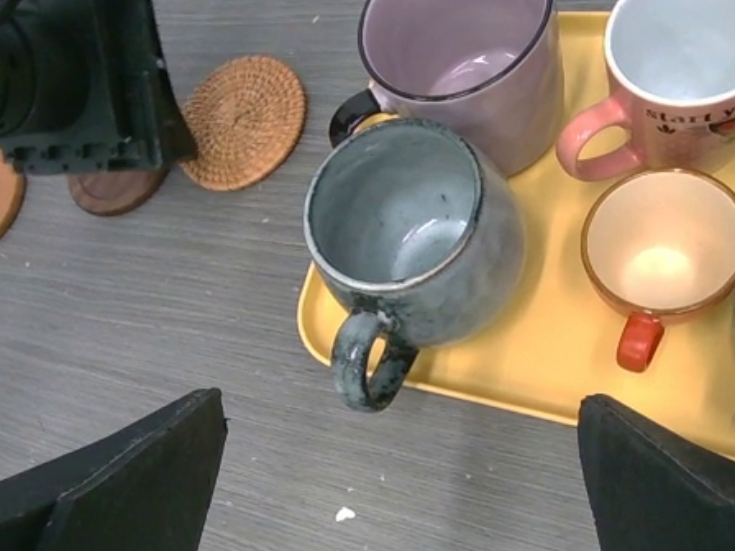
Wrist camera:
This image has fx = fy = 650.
> Suppose someone rolled the grey-green mug seen at (x=414, y=235) directly at the tiny orange cup seen at (x=666, y=238). Would it head toward the right or left of the photo?
Right.
> Tap the tiny orange cup seen at (x=666, y=238) on its right side, camera view. Does the tiny orange cup seen at (x=666, y=238) end up closer or farther, relative to the grey-green mug seen at (x=414, y=235)?
Closer.
